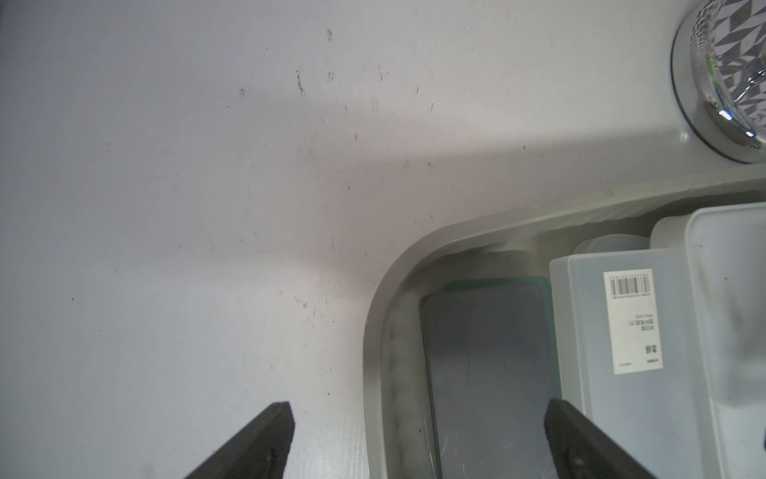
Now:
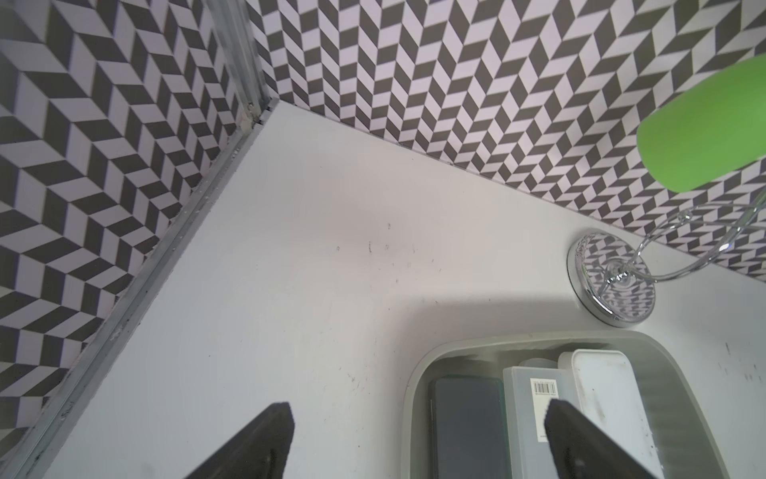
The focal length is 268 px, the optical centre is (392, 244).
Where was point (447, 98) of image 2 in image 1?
out of view
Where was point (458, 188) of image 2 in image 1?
out of view
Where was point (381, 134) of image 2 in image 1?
out of view
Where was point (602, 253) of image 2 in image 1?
[755, 23]
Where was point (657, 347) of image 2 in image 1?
out of view
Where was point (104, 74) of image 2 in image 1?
out of view
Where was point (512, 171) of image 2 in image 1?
out of view
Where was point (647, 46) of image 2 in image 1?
out of view
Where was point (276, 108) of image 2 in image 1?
out of view
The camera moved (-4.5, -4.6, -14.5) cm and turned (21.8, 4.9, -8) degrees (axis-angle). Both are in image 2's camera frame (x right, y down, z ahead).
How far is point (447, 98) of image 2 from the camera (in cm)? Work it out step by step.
In image 1: out of view, so can't triangulate
Estimated depth ~ 38.7 cm
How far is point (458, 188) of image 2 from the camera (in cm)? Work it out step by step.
In image 1: out of view, so can't triangulate
Estimated depth ~ 45.4 cm
